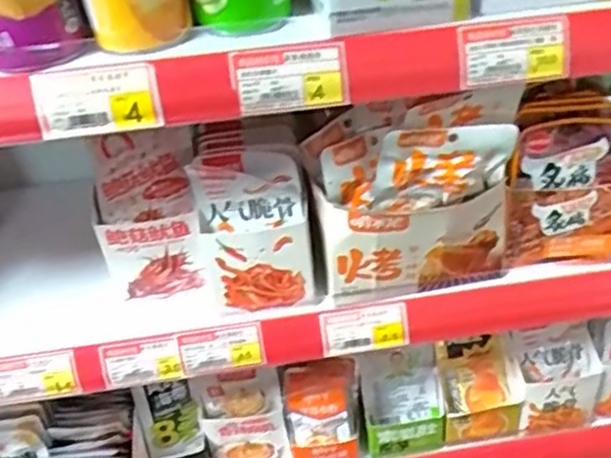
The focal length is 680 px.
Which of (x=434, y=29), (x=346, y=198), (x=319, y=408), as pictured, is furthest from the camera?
(x=319, y=408)

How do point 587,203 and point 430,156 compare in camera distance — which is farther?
point 587,203

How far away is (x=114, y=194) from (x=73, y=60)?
0.525 ft

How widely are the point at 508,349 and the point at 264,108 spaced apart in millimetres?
432

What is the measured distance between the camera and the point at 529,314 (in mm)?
598

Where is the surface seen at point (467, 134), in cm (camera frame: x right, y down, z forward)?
(11.2, -6.5, 46.1)

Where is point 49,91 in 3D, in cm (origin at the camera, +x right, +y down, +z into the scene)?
(-16.0, -8.6, 43.5)

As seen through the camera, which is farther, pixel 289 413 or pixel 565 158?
pixel 289 413

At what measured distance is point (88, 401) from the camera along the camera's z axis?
0.721 m

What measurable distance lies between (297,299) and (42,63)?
276 mm

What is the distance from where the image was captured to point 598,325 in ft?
2.295

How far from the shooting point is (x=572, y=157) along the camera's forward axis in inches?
21.26

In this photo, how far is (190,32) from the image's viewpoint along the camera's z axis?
44.9cm

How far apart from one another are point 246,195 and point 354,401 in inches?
12.06

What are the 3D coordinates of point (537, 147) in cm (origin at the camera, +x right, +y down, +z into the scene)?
(18.5, -6.5, 53.3)

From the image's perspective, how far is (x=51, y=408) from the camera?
687 millimetres

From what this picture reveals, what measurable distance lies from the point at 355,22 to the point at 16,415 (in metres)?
0.510

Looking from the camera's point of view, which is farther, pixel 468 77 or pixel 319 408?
pixel 319 408

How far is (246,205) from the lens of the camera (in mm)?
560

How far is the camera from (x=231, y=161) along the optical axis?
1.789 feet

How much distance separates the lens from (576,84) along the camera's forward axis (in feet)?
1.998

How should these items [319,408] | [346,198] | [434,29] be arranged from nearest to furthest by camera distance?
[434,29] → [346,198] → [319,408]

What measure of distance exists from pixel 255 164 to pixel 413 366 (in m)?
0.334
